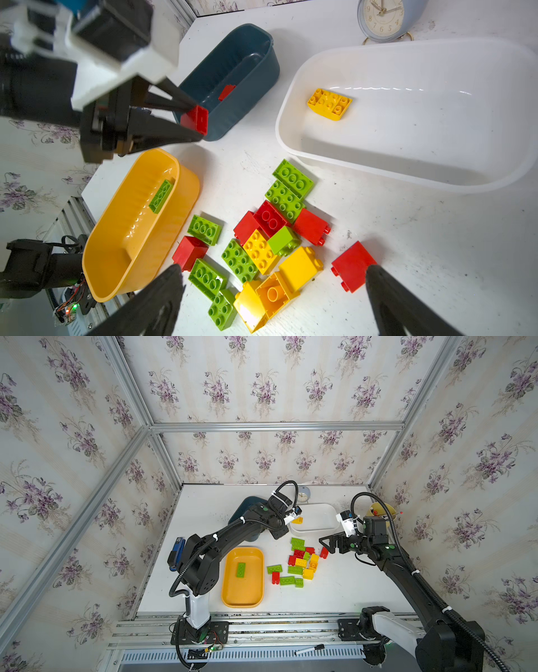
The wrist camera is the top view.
Question: Between the lone red brick located at (354, 265) and the yellow brick located at (329, 104), what's the distance (m)? Digits only.
Answer: 0.211

Question: Sanity check: how long is the yellow brick located at (329, 104) really (m)? Digits only.
Answer: 0.062

Question: Depth estimate for the yellow brick located at (329, 104), please. [m] Digits only.
Answer: 0.293

